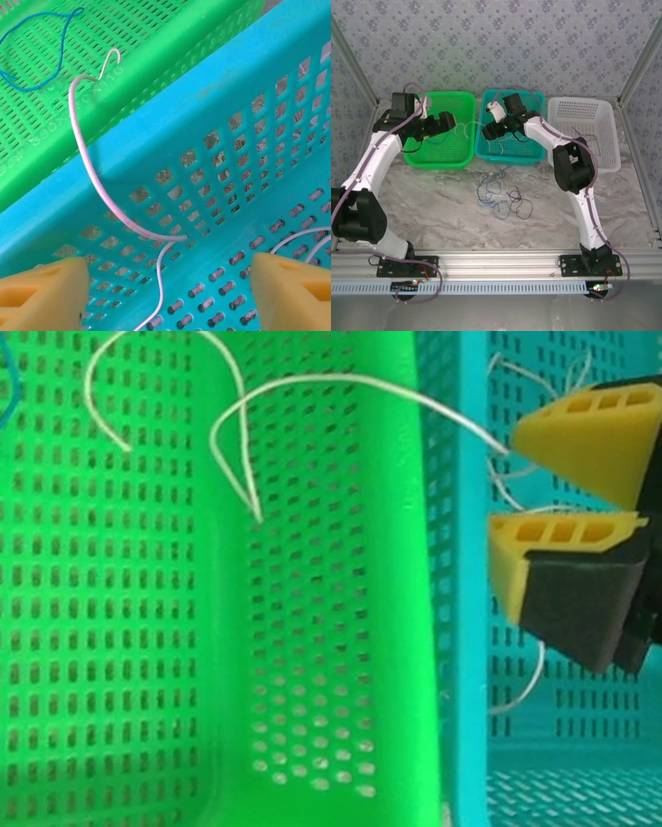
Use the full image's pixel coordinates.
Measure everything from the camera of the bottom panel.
<question>Estimate the camera's range to the spot at (x=0, y=640). In millimetres, please.</question>
<answer>267 mm</answer>
<question>Estimate the camera's range to the spot at (x=501, y=354). In millimetres, please.</question>
<answer>405 mm</answer>
<question>Estimate the camera's range to the spot at (x=563, y=812). In millimetres, please.</question>
<answer>308 mm</answer>
<question>Estimate the camera's range to the spot at (x=352, y=464). In millimetres, please.</question>
<answer>256 mm</answer>
<question>Estimate the camera's range to the spot at (x=392, y=796). In millimetres, please.</question>
<answer>236 mm</answer>
<question>Estimate the camera's range to the spot at (x=371, y=404). In millimetres, please.</question>
<answer>250 mm</answer>
<question>From the spot at (x=352, y=464), how far is the spot at (x=636, y=439), in millimetres?</question>
<answer>119 mm</answer>
<question>So how far away from us is the spot at (x=636, y=439) in this picture, in millimetres?</question>
<answer>287 mm</answer>
